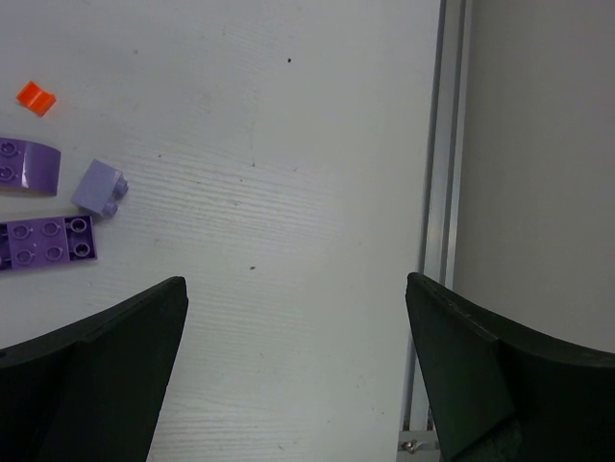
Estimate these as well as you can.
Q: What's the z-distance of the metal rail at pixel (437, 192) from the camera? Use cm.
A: Looks like 41.6cm.
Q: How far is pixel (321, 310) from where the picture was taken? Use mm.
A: Around 333mm.
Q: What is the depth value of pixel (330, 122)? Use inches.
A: The camera is 14.0in from pixel (330, 122).
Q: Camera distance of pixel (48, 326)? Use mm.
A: It's roughly 254mm from the lens.
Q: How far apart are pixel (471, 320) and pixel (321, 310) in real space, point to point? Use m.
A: 0.246m or so.
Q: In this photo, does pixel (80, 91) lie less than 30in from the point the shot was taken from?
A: Yes.
